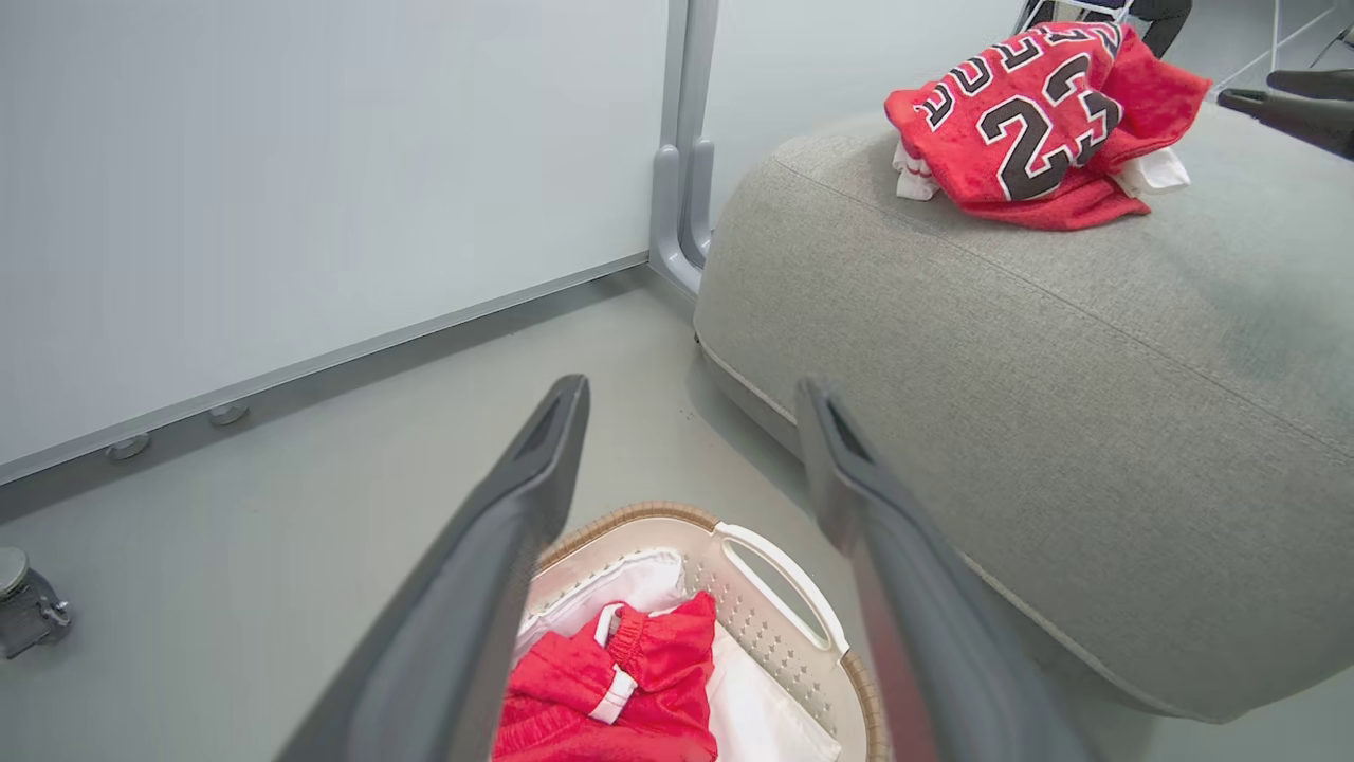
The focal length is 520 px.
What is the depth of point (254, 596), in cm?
43.6
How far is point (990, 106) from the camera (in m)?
0.352
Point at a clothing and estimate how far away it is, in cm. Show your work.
Pixel: (1060, 104)
Edge pixels: (943, 189), (1188, 73)
Size in pixels = sqrt((1188 - 943)**2 + (189 - 73)**2) = 271 px
Real size ~ 17.6 cm
Depth = focal length * real size / size in pixels = 520 * 17.6 / 271 = 33.8 cm
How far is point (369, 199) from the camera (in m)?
0.499
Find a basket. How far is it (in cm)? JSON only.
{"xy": [810, 663], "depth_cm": 34.4}
